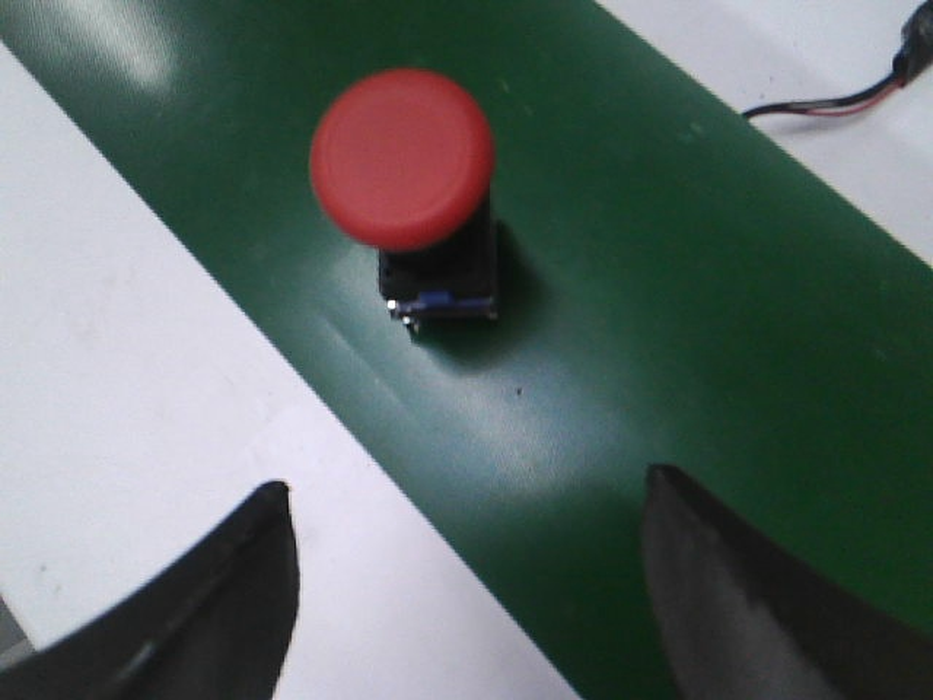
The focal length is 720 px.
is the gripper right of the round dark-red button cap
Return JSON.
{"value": true}
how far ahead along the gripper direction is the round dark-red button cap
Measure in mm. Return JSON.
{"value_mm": 45}
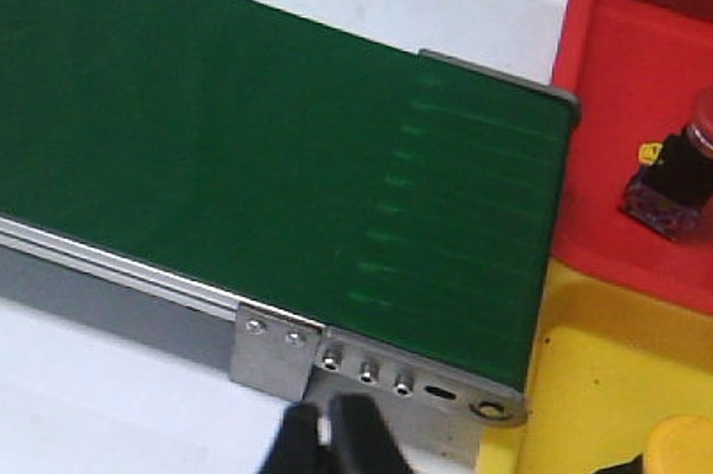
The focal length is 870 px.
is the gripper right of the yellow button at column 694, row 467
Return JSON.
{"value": false}
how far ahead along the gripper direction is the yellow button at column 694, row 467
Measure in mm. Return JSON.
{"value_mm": 154}
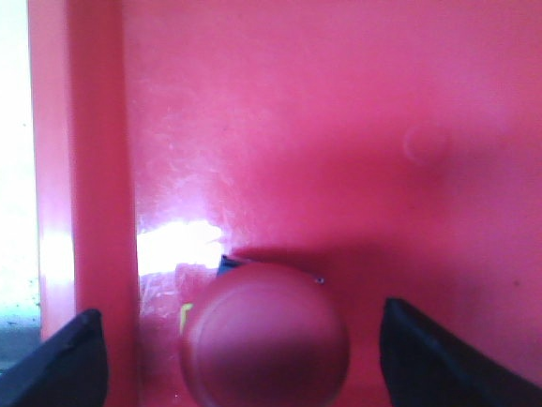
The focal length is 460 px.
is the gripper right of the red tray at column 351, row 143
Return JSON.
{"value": false}
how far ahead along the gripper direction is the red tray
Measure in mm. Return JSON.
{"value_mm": 79}
